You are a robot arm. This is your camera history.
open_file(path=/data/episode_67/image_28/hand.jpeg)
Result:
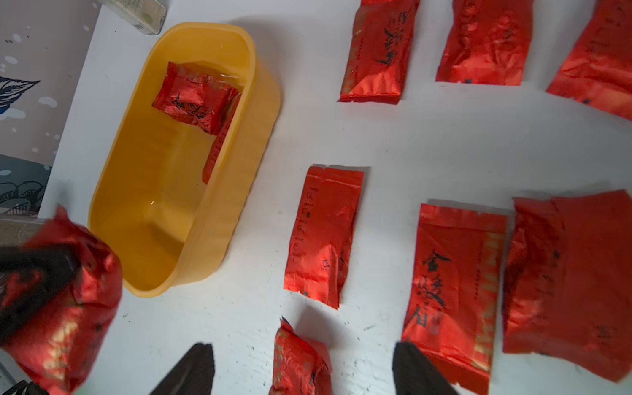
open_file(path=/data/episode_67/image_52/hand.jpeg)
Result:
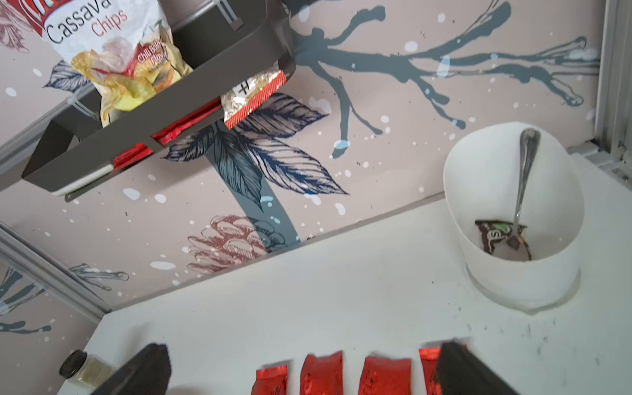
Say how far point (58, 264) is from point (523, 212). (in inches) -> 38.9 inches
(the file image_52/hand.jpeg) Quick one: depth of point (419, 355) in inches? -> 14.0 inches
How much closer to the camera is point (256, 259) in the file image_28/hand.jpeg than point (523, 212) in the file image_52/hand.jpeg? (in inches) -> 3.5 inches
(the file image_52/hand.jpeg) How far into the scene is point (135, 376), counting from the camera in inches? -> 3.0 inches
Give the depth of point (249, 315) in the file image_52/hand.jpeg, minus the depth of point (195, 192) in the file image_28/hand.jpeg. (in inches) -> 8.2 inches
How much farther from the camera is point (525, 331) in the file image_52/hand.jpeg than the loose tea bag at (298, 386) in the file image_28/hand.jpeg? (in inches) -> 5.2 inches
